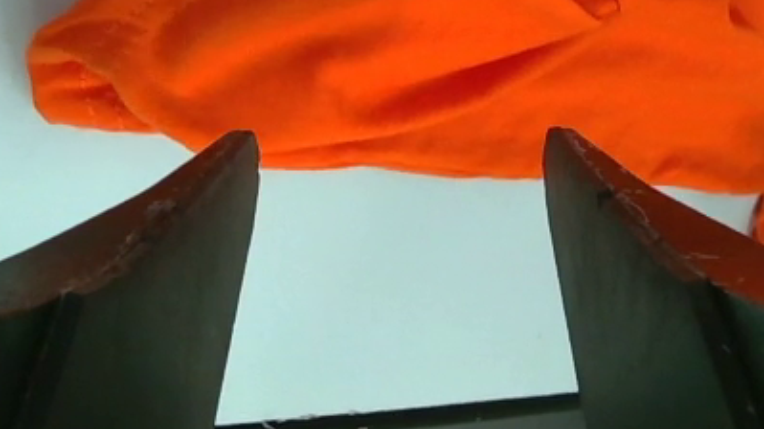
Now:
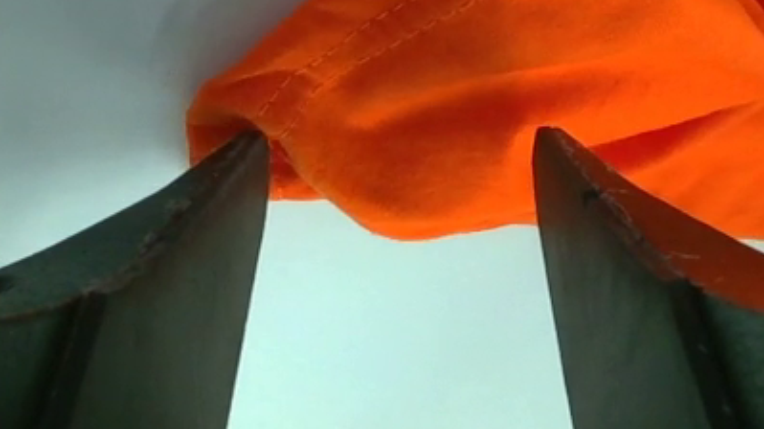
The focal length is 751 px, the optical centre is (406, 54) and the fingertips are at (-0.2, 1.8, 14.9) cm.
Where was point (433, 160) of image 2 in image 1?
[250, 93]
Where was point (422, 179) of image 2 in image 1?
[240, 110]
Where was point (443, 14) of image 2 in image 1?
out of view
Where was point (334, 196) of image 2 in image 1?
[166, 129]
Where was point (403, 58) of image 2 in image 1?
[214, 2]
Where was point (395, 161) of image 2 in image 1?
[214, 95]
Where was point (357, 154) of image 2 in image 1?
[181, 90]
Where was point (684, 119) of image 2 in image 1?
[497, 57]
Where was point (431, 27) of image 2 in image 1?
out of view
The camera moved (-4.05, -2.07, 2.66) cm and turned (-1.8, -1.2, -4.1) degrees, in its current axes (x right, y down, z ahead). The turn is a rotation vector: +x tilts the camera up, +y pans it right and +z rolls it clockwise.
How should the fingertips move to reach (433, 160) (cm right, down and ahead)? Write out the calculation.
Match in image 1: (250, 93)
Lens distortion: small
Corrected for the turn = (250, 93) rotated by (1.8, 1.2, 4.1) degrees = (265, 59)
Shift in x = 265 − 433 = -168 px
Pixels from centre = 265 − 406 = -141 px
Depth = (focal length × move right − pixels from centre × move ahead) ÷ shift = (751 × (-4.05) − (-141) × 2.66) ÷ (-168) = (-3041.55 − (-375.06)) ÷ (-168) = -2666.49 ÷ (-168) = 15.9 cm
Right of the camera = (x − centre x) × depth ÷ focal length = (433 − 406) × 15.9 ÷ 751 = 0.6 cm
Down from the camera = (y − centre y) × depth ÷ focal length = (160 − 54) × 15.9 ÷ 751 = 2.2 cm
Offset = (right, down, depth) − fingertips = (0.6, 2.2, 15.9) − (-0.2, 1.8, 14.9) = (0.8, 0.4, 1.0) cm
Would the fingertips close on that exact spot? yes
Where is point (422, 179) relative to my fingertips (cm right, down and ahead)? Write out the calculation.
Match in image 1: (240, 110)
Lens distortion: small
Corrected for the turn = (240, 110) rotated by (1.8, 1.2, 4.1) degrees = (254, 75)
Shift in x = 254 − 422 = -168 px
Pixels from centre = 254 − 406 = -152 px
Depth = (focal length × move right − pixels from centre × move ahead) ÷ shift = (751 × (-4.05) − (-152) × 2.66) ÷ (-168) = (-3041.55 − (-404.32)) ÷ (-168) = -2637.23 ÷ (-168) = 15.7 cm
Right of the camera = (x − centre x) × depth ÷ focal length = (422 − 406) × 15.7 ÷ 751 = 0.3 cm
Down from the camera = (y − centre y) × depth ÷ focal length = (179 − 54) × 15.7 ÷ 751 = 2.6 cm
Offset = (right, down, depth) − fingertips = (0.3, 2.6, 15.7) − (-0.2, 1.8, 14.9) = (0.5, 0.8, 0.8) cm
Would the fingertips close on that exact spot? maybe
